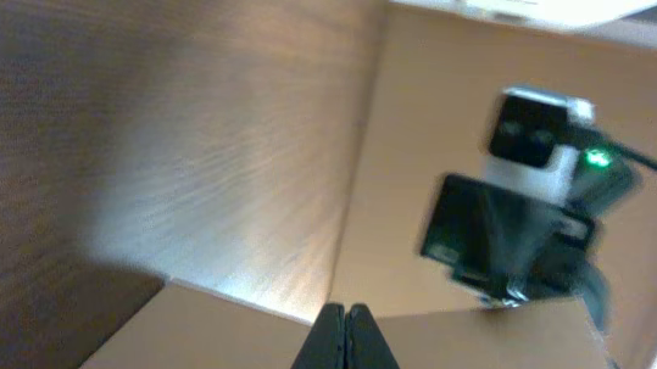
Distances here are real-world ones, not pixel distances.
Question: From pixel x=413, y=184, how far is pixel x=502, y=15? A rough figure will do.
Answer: about 39 cm

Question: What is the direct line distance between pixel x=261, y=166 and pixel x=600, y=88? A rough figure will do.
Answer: about 75 cm

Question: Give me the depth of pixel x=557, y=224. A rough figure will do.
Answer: about 25 cm

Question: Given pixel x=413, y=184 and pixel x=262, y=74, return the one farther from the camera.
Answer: pixel x=413, y=184

